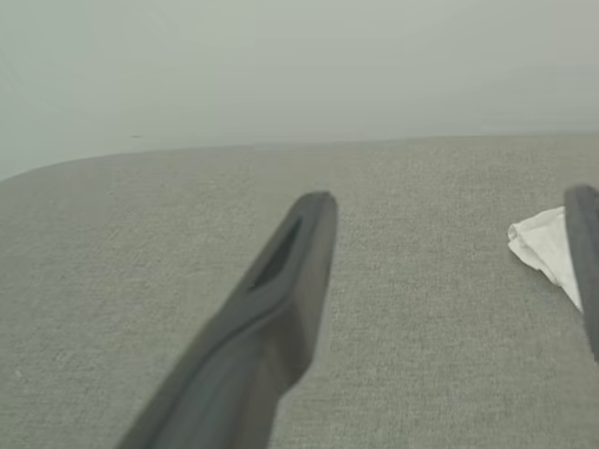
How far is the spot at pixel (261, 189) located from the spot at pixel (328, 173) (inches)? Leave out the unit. 1.9
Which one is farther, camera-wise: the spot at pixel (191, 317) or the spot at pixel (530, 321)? spot at pixel (191, 317)
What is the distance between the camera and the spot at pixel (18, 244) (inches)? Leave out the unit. 17.3
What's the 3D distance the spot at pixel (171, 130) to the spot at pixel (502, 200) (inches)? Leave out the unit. 19.4
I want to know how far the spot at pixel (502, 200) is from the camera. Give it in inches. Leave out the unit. 14.0
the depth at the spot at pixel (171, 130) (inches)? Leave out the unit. 29.6
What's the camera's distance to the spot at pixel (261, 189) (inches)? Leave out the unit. 17.2
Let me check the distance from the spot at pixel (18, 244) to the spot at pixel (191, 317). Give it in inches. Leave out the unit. 6.8
